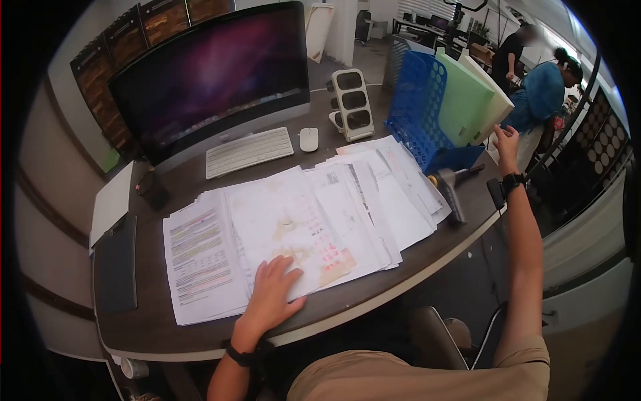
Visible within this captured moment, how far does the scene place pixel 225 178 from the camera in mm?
543

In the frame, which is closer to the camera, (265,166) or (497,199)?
(497,199)

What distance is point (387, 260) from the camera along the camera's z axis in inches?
17.09

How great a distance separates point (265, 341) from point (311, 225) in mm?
283

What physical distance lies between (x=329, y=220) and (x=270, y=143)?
32.1 cm

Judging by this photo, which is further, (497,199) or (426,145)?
(426,145)

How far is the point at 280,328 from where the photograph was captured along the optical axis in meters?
0.364

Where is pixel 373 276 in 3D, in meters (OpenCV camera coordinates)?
(0.098, 0.145, 0.422)

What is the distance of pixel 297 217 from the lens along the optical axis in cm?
47.6

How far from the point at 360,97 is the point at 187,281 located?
714 mm

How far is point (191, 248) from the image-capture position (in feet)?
1.341

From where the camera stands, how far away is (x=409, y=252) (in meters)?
0.447

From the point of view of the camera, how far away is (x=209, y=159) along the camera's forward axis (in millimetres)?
571

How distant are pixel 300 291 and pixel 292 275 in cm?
4.0

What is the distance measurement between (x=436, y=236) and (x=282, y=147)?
1.679 ft

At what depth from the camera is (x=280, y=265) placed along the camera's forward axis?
0.403m

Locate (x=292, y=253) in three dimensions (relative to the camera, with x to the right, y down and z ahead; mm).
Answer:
(-78, 95, 440)

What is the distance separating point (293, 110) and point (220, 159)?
0.275 m

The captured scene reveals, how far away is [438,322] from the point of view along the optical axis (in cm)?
48.1

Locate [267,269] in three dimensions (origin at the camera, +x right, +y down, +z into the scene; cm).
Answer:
(-12.2, 12.0, 39.0)
